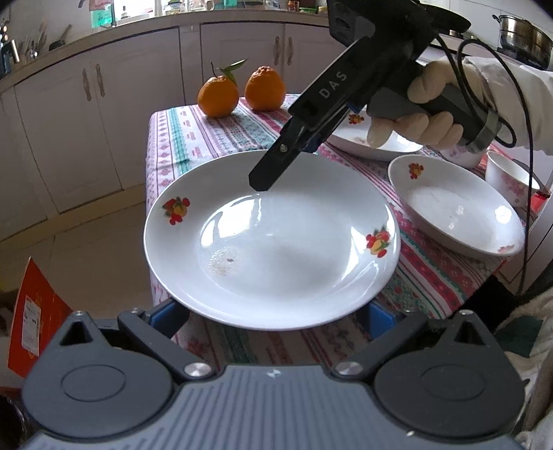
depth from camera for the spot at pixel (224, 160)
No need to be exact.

approximately 22 centimeters

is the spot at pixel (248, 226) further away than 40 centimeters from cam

nope

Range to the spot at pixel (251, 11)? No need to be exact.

approximately 76 centimeters

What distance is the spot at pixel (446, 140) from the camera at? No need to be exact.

approximately 17 centimeters

